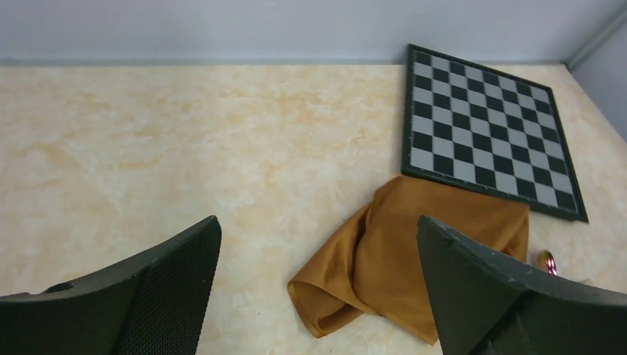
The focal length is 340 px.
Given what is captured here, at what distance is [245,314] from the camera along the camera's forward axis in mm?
380

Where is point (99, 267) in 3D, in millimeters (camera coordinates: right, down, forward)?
(-240, 100, 377)

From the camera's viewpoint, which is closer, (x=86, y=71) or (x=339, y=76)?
(x=86, y=71)

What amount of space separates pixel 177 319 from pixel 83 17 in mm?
540

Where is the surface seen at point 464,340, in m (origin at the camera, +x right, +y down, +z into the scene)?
(0.045, 0.049, 0.099)

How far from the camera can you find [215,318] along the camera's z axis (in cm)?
37.2

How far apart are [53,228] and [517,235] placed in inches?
23.03

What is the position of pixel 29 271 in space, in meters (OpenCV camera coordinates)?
(-0.305, 0.101, 0.362)

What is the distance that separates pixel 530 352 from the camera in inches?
2.68

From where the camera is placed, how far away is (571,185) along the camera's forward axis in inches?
21.88

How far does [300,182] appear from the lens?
1.585 ft

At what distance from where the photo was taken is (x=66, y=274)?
0.367 metres

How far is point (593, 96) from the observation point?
77.6 cm

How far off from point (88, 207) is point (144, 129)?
0.131 metres

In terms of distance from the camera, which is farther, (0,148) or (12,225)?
(0,148)

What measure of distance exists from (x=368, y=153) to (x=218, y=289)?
0.295 metres

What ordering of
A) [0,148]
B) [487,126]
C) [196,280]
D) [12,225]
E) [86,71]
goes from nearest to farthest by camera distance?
[196,280] < [12,225] < [0,148] < [86,71] < [487,126]

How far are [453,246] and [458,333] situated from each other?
2.7cm

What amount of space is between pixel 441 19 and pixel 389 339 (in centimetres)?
56.2

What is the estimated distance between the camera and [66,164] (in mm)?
430

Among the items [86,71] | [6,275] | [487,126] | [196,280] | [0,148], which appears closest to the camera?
[196,280]

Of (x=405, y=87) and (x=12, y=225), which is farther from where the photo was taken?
(x=405, y=87)

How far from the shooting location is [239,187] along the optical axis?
0.460 m
